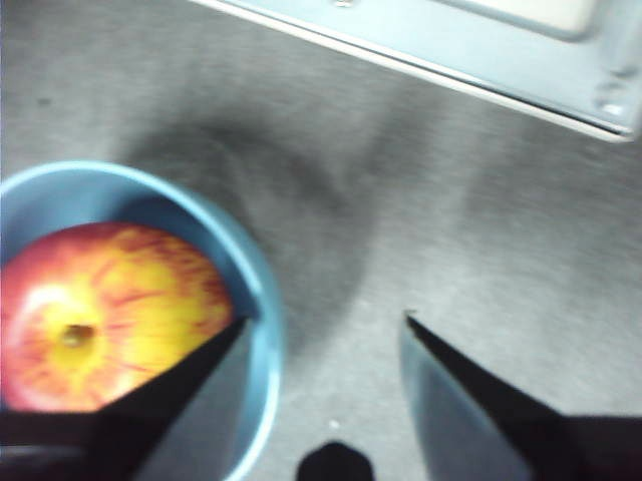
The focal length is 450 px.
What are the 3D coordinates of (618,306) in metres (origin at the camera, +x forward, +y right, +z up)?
(0.169, 0.108, -0.025)

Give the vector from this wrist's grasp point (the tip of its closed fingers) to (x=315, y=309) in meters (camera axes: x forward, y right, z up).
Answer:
(0.057, -0.006, -0.004)

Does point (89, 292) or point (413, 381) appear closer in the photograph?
point (413, 381)

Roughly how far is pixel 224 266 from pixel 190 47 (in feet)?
0.29

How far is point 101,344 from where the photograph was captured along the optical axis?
0.445ft

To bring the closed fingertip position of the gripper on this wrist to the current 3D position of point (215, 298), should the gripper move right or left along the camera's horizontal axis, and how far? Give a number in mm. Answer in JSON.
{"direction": "left", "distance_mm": 40}

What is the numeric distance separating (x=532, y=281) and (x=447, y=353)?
0.279 feet

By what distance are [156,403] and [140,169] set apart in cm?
13.7

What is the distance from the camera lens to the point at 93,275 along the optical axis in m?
0.14

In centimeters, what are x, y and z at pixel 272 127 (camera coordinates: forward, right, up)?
(18.2, -2.3, 4.5)

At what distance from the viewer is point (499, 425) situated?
0.08 metres

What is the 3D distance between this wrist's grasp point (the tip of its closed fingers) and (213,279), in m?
0.05

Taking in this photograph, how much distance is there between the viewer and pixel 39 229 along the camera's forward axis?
0.17m

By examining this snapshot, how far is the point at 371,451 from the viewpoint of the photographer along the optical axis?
195mm

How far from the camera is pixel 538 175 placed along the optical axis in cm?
16.7

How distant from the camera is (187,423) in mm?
82

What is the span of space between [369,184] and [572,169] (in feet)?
0.24

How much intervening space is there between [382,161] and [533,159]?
55 millimetres

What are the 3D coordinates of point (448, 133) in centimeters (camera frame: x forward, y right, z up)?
(17.1, 4.5, 4.0)

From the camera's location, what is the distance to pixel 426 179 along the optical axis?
17.5 cm

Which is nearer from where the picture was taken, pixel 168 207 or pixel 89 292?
pixel 89 292

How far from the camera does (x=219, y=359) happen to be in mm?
100

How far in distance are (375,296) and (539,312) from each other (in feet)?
0.21

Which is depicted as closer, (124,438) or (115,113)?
(124,438)

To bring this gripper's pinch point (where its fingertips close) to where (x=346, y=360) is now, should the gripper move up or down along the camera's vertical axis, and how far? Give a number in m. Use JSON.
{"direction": "down", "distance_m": 0.026}

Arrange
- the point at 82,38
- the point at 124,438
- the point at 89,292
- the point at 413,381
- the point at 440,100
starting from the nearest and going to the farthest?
the point at 124,438
the point at 413,381
the point at 89,292
the point at 440,100
the point at 82,38

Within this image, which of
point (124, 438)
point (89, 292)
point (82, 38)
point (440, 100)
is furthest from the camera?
point (82, 38)
